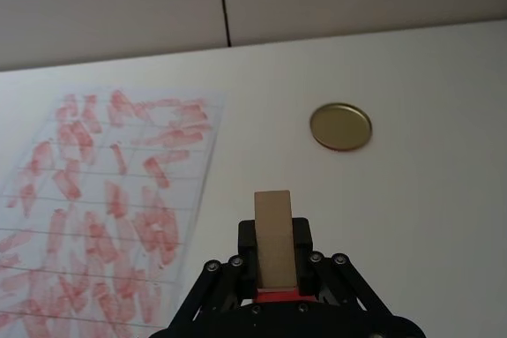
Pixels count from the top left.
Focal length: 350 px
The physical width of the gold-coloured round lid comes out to 0.064 m.
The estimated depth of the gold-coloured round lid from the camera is 0.365 m.
